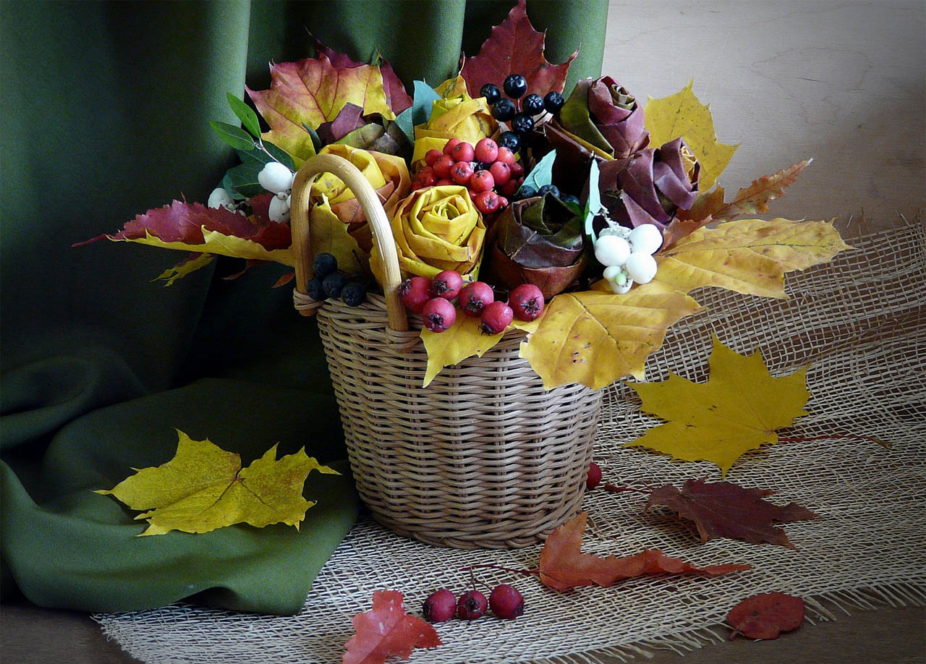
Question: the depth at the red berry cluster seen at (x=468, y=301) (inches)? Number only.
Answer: 19.0

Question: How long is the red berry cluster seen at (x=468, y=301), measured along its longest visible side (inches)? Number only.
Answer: 2.2

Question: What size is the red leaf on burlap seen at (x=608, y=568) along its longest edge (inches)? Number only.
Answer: 3.5

